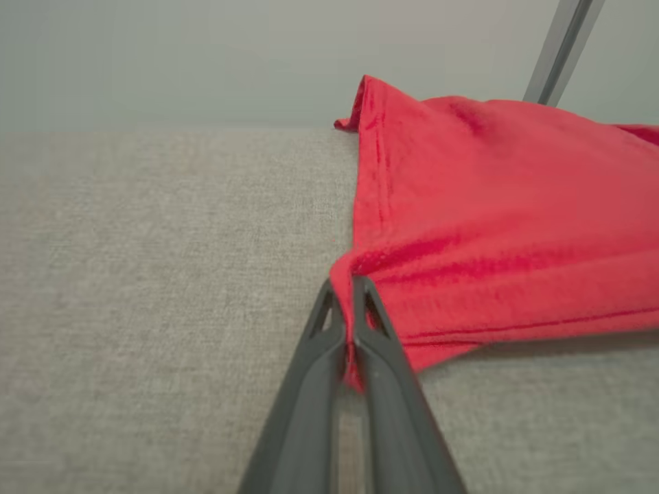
The estimated depth of point [603, 361] from the camera is 101 mm.
Between point [59, 181] and point [30, 82], the more distant from the lens is point [30, 82].
The vector from point [30, 82] to point [380, 42] has a length of 492 mm.
